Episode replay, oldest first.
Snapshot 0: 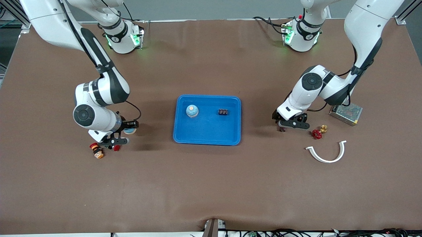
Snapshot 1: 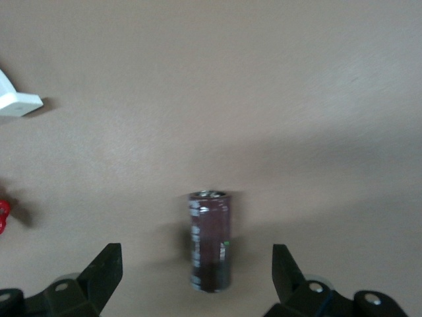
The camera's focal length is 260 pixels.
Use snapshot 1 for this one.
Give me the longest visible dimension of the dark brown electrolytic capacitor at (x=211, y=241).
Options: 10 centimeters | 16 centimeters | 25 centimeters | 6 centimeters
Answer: 6 centimeters
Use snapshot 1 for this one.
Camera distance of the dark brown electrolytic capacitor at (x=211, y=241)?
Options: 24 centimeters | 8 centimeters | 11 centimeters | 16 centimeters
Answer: 16 centimeters
